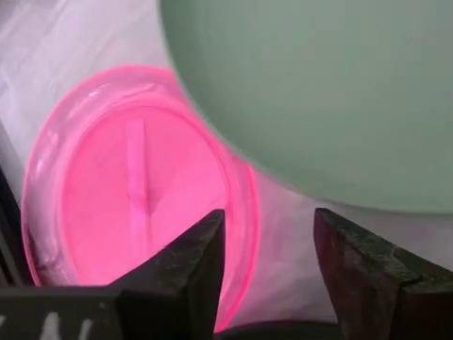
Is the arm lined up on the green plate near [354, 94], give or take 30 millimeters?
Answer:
No.
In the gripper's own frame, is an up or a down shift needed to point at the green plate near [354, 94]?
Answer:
Up.
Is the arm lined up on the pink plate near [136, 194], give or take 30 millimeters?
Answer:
No.
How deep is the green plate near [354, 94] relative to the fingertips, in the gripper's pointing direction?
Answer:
38 millimeters.
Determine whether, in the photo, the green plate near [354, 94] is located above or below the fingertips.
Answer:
Above.
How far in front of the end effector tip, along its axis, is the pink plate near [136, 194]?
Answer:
60 millimeters.
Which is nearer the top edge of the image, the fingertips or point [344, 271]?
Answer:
The fingertips.
